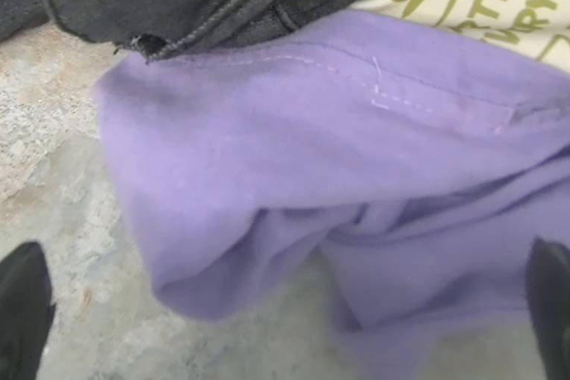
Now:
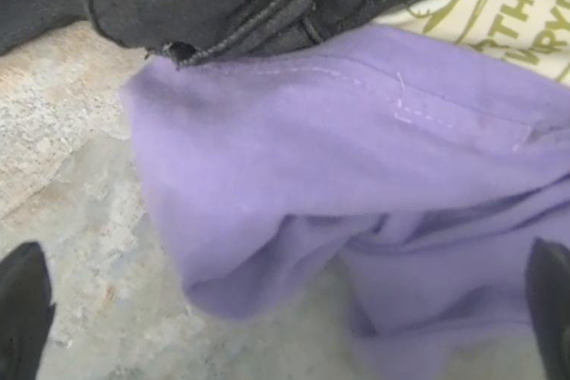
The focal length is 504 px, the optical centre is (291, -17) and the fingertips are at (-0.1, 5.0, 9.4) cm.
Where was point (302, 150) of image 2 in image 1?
[275, 141]
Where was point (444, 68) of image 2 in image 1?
[421, 51]
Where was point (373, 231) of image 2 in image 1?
[353, 221]
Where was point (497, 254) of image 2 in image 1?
[483, 241]
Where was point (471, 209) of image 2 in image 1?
[453, 195]
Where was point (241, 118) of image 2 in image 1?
[212, 110]
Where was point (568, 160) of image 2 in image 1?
[552, 141]
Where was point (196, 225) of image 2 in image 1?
[164, 223]
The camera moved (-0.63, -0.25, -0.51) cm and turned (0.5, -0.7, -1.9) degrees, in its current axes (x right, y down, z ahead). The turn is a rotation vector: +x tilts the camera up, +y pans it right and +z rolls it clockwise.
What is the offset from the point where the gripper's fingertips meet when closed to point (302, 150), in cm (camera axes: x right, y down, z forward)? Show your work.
Same point in image 1: (275, 141)
Lens distortion: small
Without the rotation = (275, 141) rotated by (-0.5, 0.7, 1.9) degrees = (276, 145)
Parallax in x = 276 − 302 = -26 px
Pixels from centre = 276 − 291 = -15 px
Depth = (focal length × move right − pixels from centre × move ahead) / parallax = (504 × (-0.63) − (-15) × (-0.51)) / (-26) = (-317.52 − 7.65) / (-26) = -325.17 / (-26) = 12.5 cm
Right of the camera ≈ 0.3 cm
Down from the camera ≈ 3.9 cm
Offset = (right, down, depth) − fingertips = (0.3, 3.9, 12.5) − (-0.1, 5.0, 9.4) = (0.4, -1.1, 3.1) cm
Between the fingers? no
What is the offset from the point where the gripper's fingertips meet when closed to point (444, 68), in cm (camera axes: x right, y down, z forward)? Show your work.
Same point in image 1: (421, 51)
Lens distortion: small
Without the rotation = (421, 51) rotated by (-0.5, 0.7, 1.9) degrees = (425, 60)
Parallax in x = 425 − 444 = -19 px
Pixels from centre = 425 − 291 = 134 px
Depth = (focal length × move right − pixels from centre × move ahead) / parallax = (504 × (-0.63) − 134 × (-0.51)) / (-19) = (-317.52 − (-68.34)) / (-19) = -249.18 / (-19) = 13.1 cm
Right of the camera = (x − centre x) × depth / focal length = (444 − 291) × 13.1 / 504 = 4.0 cm
Down from the camera = (y − centre y) × depth / focal length = (68 − (-17)) × 13.1 / 504 = 2.2 cm
Offset = (right, down, depth) − fingertips = (4.0, 2.2, 13.1) − (-0.1, 5.0, 9.4) = (4.1, -2.8, 3.7) cm
Between the fingers? no
